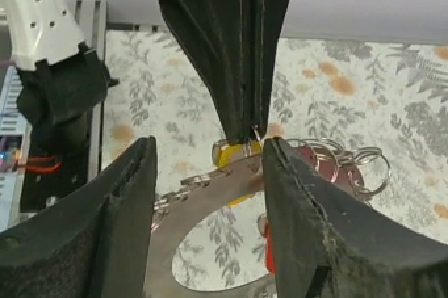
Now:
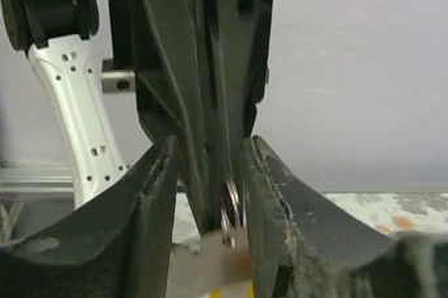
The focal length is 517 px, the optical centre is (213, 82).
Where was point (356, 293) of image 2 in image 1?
on the gripper
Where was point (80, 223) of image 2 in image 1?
on the gripper
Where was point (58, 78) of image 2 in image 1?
out of view
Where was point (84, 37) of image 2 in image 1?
out of view
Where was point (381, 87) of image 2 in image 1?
out of view
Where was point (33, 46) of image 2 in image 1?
out of view
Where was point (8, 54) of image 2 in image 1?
out of view
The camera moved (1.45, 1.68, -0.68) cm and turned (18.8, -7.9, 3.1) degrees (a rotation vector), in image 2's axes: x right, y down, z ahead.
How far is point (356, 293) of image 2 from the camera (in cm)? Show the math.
In image 1: it moves with the camera, so can't triangulate
Depth by eye: about 4.4 cm
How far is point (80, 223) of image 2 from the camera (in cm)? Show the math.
In image 1: it moves with the camera, so can't triangulate
Depth by eye: about 8.4 cm
